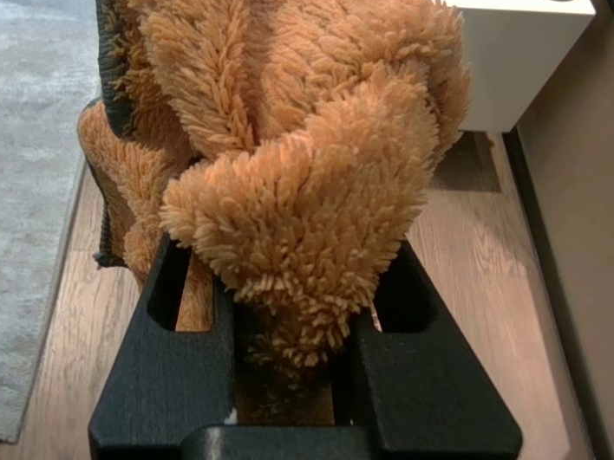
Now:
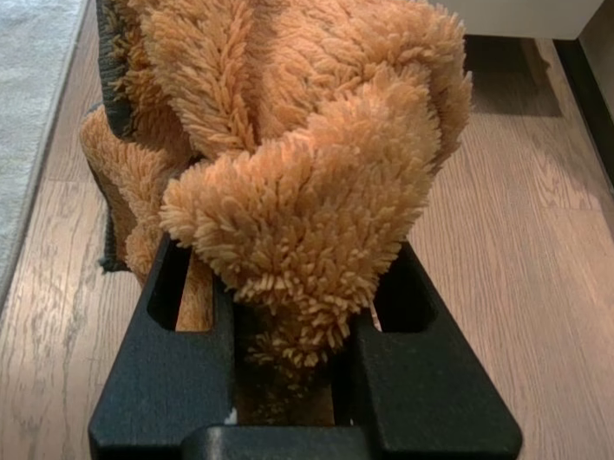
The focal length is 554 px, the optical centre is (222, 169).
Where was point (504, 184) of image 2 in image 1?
[448, 252]
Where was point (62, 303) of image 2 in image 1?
[88, 356]
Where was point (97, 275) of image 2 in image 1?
[115, 332]
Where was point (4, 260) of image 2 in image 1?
[41, 320]
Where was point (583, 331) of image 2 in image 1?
[503, 379]
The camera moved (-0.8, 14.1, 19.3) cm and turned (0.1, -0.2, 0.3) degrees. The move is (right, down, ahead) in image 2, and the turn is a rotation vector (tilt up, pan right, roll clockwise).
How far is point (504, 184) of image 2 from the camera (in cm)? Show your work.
Match in image 1: (448, 252)
Lens distortion: small
Corrected for the turn = (448, 252) rotated by (-0.1, 0.2, -0.3) degrees = (451, 252)
Parallax in y = 252 - 184 = 68 px
Pixels from centre = 252 - 169 = 83 px
Depth = (focal length * move down - pixels from centre * move ahead) / parallax = (554 * 14.1 - 83 * 19.3) / 68 = (7811.4 - 1601.9) / 68 = 6209.5 / 68 = 91.3 cm
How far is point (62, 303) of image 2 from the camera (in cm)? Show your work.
Match in image 1: (88, 356)
Lens distortion: small
Corrected for the turn = (88, 356) rotated by (-0.1, 0.2, -0.3) degrees = (91, 358)
Parallax in y = 358 - 303 = 55 px
Pixels from centre = 358 - 169 = 189 px
Depth = (focal length * move down - pixels from centre * move ahead) / parallax = (554 * 14.1 - 189 * 19.3) / 55 = (7811.4 - 3647.7) / 55 = 4163.7 / 55 = 75.7 cm
